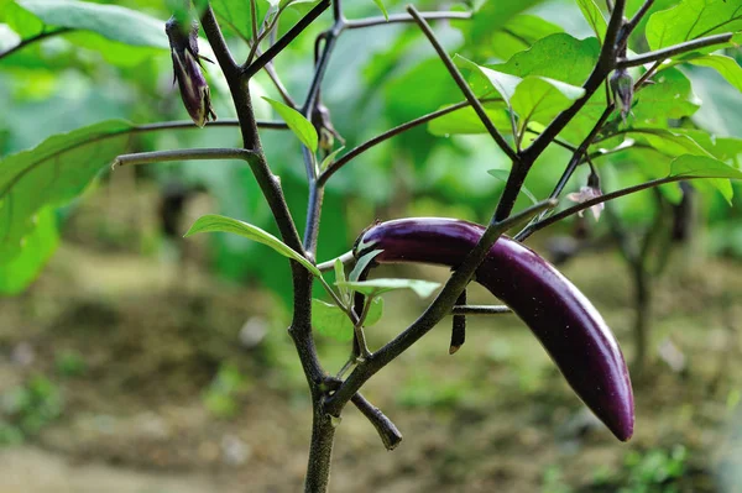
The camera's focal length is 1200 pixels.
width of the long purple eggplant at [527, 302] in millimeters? Approx. 40 millimeters.
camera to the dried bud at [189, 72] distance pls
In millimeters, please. Approx. 823 millimeters.
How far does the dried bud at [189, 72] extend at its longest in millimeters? Approx. 76 millimeters.
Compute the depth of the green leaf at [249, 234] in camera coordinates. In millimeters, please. Approx. 823 millimeters.
